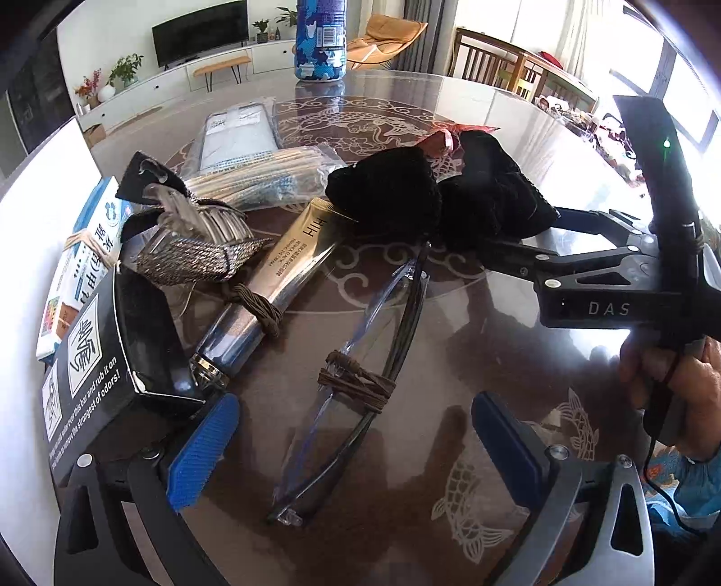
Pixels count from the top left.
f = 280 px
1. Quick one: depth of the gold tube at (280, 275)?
13.1 centimetres
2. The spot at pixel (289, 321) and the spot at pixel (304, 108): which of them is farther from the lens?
the spot at pixel (304, 108)
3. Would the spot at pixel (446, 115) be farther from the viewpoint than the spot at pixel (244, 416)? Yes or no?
yes
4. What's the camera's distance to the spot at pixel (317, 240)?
14.2 centimetres
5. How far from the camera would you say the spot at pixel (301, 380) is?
12.2 centimetres
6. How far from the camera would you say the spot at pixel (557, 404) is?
12.2 centimetres
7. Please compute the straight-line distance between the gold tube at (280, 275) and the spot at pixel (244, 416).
6.9 centimetres
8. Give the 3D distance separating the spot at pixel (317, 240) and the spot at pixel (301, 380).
7.1 centimetres
